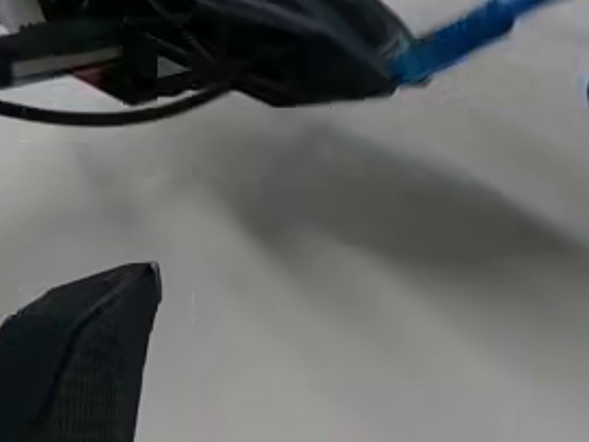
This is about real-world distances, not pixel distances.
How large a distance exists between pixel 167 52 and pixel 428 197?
0.104 meters

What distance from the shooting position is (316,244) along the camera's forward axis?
0.943 ft

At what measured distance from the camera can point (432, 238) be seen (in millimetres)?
269

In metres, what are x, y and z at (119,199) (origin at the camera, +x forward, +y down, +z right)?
(0.347, -0.009, -0.070)

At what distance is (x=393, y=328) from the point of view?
0.252 m

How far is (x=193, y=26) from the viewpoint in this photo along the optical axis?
215 mm

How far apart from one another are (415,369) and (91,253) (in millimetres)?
148

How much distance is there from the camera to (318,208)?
0.980 feet

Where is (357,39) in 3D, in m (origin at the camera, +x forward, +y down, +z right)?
(0.180, -0.038, 0.013)

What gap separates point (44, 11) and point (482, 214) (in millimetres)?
144

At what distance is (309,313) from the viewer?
0.269 meters

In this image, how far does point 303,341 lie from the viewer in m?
0.263

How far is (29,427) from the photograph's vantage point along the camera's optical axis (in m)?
0.066

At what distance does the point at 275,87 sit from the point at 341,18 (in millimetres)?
30

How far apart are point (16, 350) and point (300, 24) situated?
126 mm

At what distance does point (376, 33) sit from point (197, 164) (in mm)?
171

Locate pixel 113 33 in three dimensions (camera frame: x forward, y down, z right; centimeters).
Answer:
(21.8, -4.8, -4.6)

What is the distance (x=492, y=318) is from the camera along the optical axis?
0.789ft
